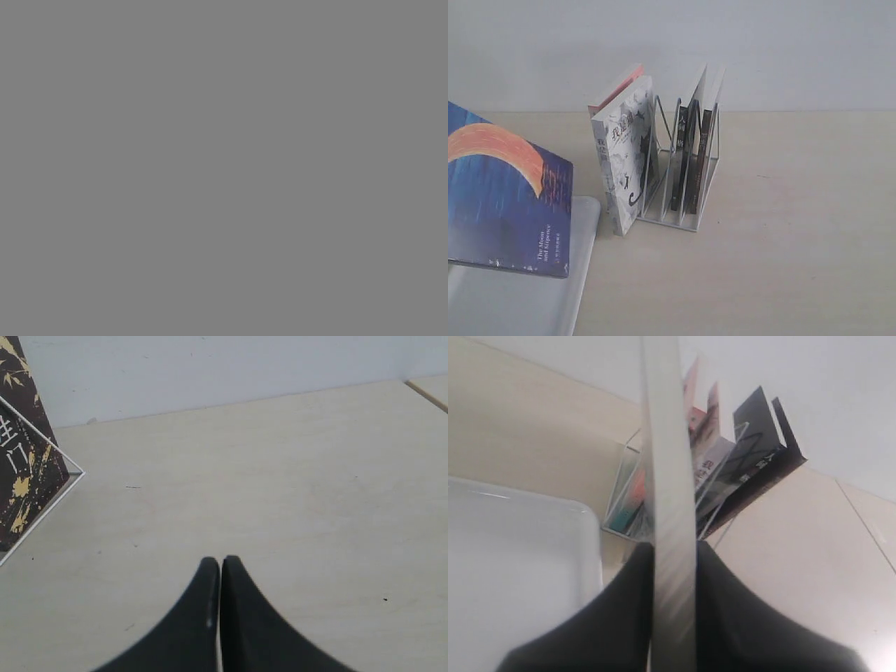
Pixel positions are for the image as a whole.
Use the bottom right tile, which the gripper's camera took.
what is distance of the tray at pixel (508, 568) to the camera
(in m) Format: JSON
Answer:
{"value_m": 0.361}
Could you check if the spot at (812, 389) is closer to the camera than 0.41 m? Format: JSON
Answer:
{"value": false}
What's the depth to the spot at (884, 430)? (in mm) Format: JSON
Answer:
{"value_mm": 888}
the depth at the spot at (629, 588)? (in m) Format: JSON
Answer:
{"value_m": 0.085}
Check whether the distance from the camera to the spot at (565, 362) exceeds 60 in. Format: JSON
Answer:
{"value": false}
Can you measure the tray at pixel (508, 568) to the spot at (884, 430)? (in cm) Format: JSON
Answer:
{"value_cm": 91.1}
